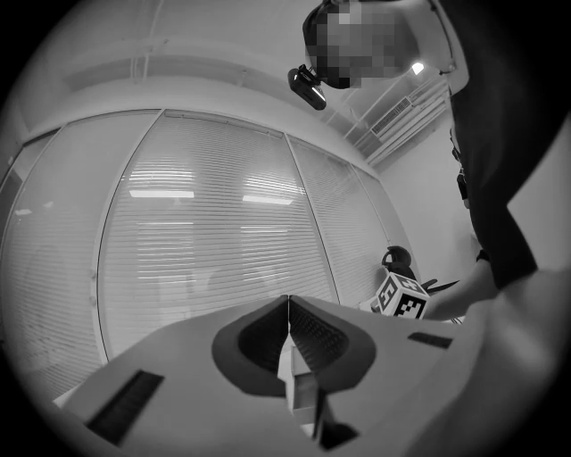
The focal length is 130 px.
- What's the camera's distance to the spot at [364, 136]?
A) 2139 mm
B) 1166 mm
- A
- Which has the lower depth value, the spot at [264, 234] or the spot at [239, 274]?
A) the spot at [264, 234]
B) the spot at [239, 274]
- B
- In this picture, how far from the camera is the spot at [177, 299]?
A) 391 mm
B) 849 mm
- A
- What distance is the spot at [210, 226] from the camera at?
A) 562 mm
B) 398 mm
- A
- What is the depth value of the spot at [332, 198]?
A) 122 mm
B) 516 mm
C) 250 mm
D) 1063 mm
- D
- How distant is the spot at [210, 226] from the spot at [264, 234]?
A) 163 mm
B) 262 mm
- B
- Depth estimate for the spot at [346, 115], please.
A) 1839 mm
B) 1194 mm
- A
